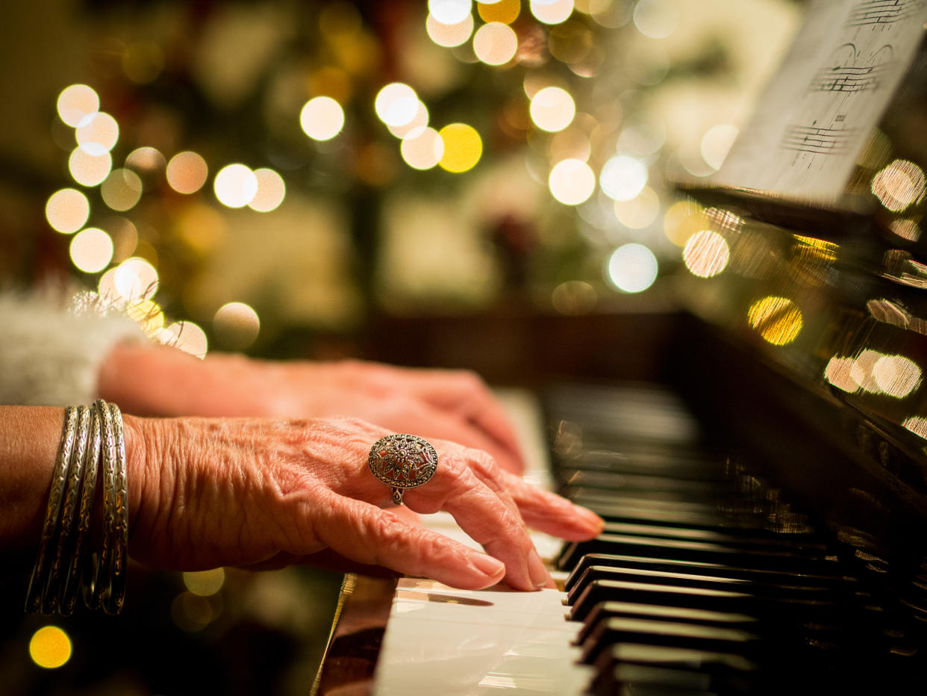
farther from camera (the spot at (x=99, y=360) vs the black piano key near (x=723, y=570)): the spot at (x=99, y=360)
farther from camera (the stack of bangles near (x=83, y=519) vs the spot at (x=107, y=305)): the spot at (x=107, y=305)
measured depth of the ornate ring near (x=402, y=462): 30.9 centimetres
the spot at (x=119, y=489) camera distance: 30.1 centimetres
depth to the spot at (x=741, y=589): 30.6 centimetres
